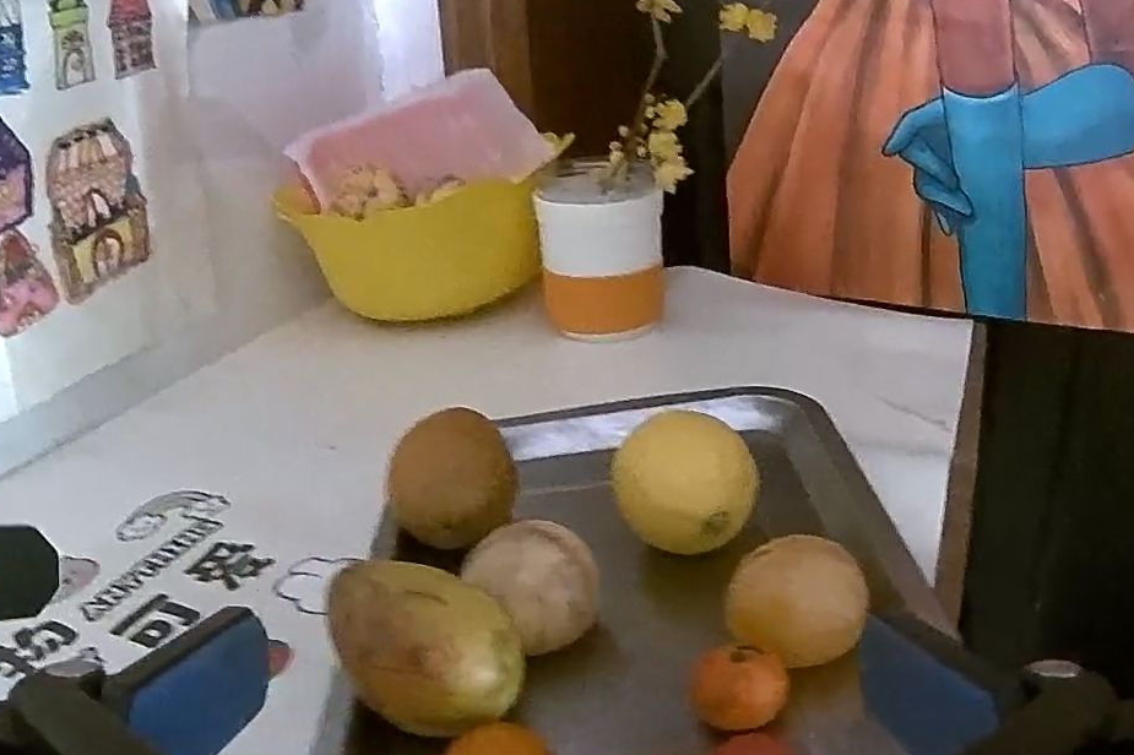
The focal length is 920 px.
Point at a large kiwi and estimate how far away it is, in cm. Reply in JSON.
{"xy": [452, 477], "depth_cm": 37.1}
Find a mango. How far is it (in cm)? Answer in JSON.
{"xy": [426, 648], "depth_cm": 26.5}
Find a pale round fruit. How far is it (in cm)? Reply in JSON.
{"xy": [532, 587], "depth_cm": 30.7}
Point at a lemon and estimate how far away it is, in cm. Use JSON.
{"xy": [685, 483], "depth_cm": 34.0}
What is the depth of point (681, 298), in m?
0.664
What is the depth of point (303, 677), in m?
0.319
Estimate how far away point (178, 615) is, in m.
0.354
